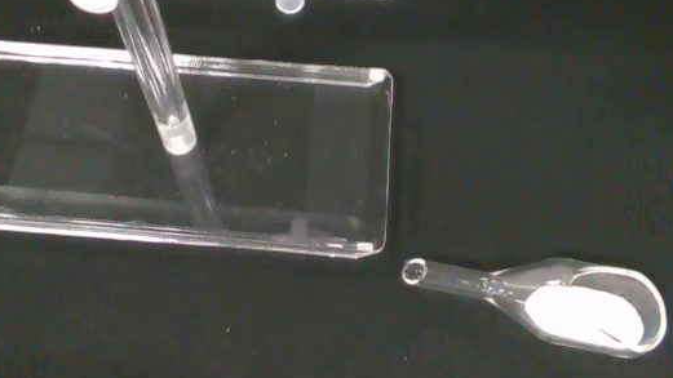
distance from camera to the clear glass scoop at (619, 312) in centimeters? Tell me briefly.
Measured from the camera, the clear glass scoop at (619, 312) is 33.1 cm away.

